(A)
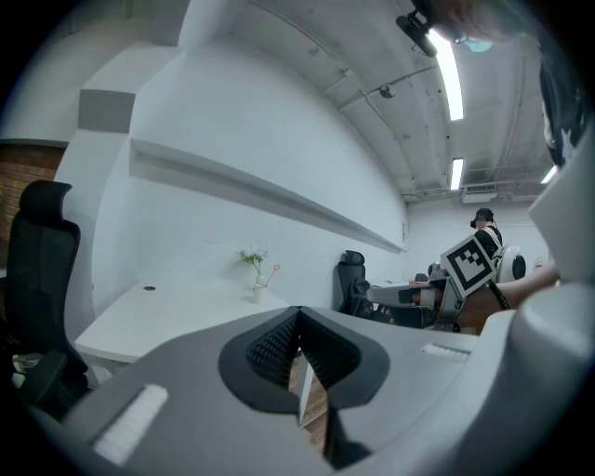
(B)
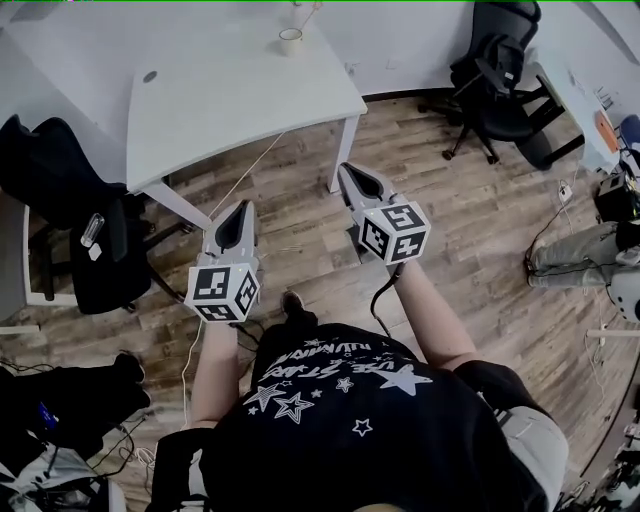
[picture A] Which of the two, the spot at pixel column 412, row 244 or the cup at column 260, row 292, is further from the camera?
spot at pixel column 412, row 244
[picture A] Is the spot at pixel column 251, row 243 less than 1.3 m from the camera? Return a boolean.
true
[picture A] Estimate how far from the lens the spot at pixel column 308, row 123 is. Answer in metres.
1.146
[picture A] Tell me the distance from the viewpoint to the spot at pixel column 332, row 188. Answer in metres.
1.292
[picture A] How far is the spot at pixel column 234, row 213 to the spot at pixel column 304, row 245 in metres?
0.645
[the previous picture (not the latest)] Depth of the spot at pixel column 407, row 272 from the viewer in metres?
3.775
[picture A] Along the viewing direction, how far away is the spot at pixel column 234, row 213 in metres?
0.875
